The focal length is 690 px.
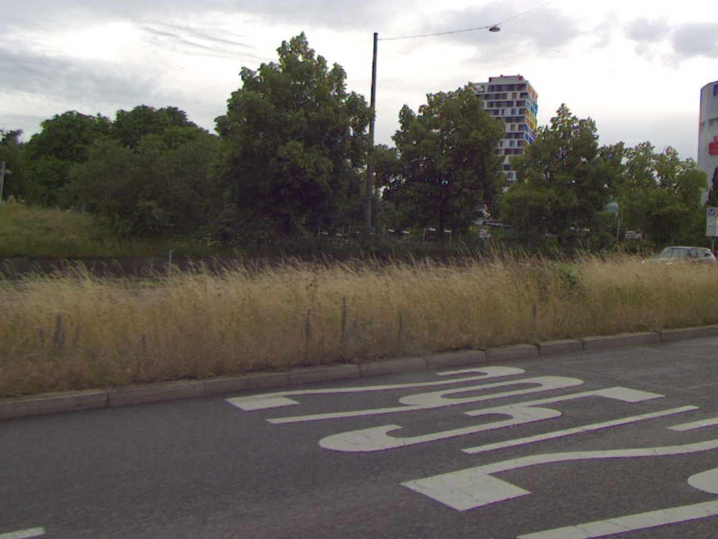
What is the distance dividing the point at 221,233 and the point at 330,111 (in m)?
7.79

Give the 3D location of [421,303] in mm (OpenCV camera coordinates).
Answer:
(976, 502, 10793)

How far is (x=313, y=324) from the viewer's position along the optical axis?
29.7ft

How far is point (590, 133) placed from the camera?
141 feet

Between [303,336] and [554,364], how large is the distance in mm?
3332

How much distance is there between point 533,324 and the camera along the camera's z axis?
436 inches

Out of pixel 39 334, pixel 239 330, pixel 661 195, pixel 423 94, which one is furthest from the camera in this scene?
pixel 661 195

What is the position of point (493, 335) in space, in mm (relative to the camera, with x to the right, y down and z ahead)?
(2008, 929, 10373)

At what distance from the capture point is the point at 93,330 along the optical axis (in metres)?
8.22

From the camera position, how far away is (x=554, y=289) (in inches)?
503

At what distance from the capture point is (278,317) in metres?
9.44

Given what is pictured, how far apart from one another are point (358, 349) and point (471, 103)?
31.9 meters

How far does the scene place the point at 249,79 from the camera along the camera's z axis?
34013 mm

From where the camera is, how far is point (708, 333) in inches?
492

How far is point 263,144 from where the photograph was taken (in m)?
32.0

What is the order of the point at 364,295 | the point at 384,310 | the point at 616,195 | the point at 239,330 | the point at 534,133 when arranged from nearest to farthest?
the point at 239,330 < the point at 384,310 < the point at 364,295 < the point at 534,133 < the point at 616,195

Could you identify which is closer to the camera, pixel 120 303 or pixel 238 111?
pixel 120 303

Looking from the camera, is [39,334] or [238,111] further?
[238,111]

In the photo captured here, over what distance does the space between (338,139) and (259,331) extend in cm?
2452

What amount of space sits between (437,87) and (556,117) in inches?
381

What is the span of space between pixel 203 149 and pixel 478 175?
15501 mm

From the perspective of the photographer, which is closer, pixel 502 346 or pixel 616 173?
pixel 502 346

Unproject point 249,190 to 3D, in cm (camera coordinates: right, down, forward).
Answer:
(-550, -386, 3496)
